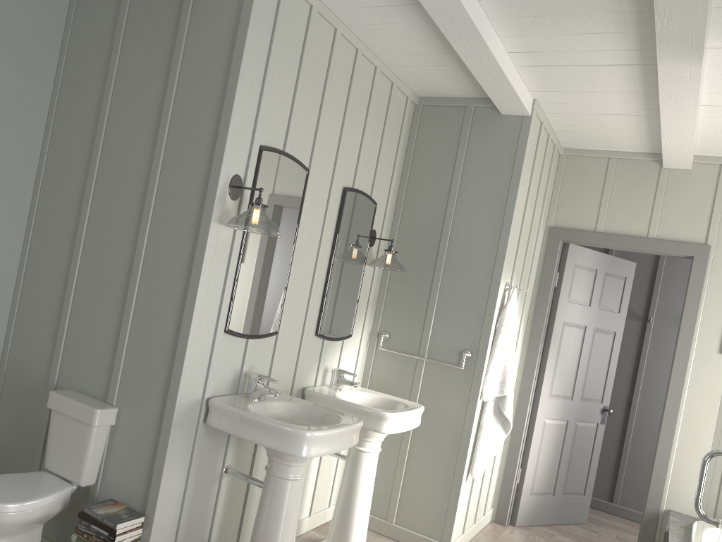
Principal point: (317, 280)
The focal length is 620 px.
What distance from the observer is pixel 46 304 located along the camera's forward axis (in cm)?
301

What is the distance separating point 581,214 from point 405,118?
60.5 inches

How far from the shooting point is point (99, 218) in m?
2.88

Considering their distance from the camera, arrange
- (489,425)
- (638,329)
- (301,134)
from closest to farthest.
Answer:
(301,134) → (489,425) → (638,329)

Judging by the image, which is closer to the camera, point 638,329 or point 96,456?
point 96,456

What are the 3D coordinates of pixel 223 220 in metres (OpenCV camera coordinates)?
(-0.39, -0.25, 2.62)

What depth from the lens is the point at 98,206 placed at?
114 inches

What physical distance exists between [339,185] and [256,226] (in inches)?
41.0

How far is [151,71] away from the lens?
281 cm

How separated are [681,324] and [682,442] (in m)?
0.77

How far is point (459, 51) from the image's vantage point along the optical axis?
2.97 metres

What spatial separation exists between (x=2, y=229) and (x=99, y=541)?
1.56 meters

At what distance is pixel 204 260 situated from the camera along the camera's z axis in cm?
254

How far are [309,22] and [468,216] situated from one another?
1.56m

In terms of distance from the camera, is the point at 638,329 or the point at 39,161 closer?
the point at 39,161

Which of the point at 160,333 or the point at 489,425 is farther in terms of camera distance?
the point at 489,425

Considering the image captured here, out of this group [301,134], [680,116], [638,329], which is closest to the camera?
[301,134]

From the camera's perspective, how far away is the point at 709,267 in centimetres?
405

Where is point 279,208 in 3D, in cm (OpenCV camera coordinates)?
(-18, -34, 292)

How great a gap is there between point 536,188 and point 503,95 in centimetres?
89

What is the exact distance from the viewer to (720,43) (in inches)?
103

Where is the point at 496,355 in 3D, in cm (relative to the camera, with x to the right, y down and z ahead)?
(107, 45, 373)

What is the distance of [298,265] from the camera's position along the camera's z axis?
10.4ft
